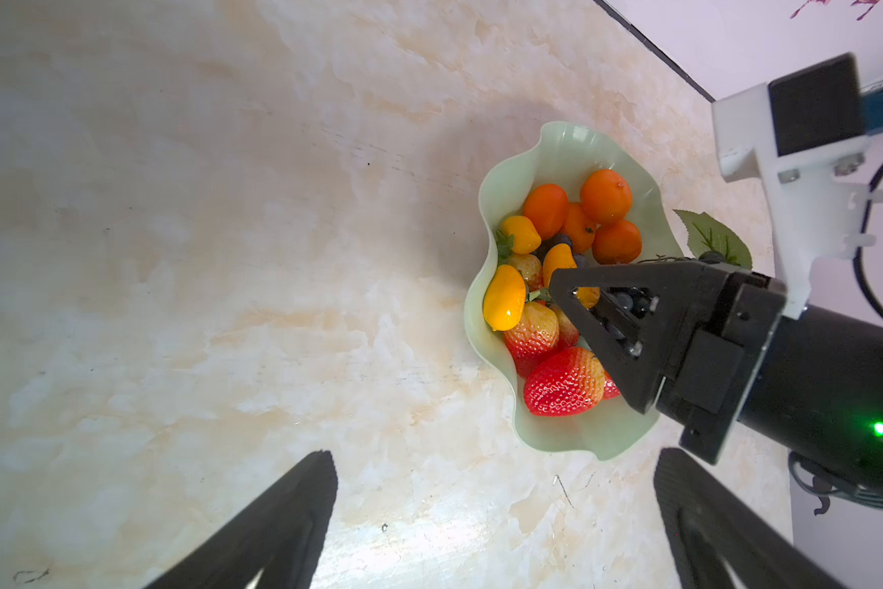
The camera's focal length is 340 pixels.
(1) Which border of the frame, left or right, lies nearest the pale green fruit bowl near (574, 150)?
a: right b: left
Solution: a
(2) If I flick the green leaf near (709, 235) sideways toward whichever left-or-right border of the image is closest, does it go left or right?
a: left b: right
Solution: b
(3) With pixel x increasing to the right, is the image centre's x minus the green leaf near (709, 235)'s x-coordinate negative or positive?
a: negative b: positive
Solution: a
